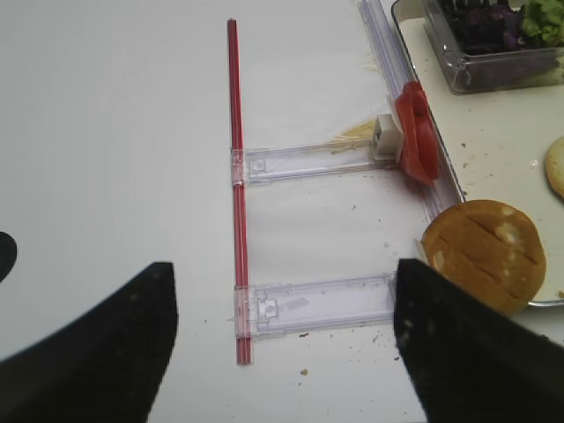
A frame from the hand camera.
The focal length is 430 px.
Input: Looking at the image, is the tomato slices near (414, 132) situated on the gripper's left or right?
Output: right
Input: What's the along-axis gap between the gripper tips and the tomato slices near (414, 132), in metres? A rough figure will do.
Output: 0.24
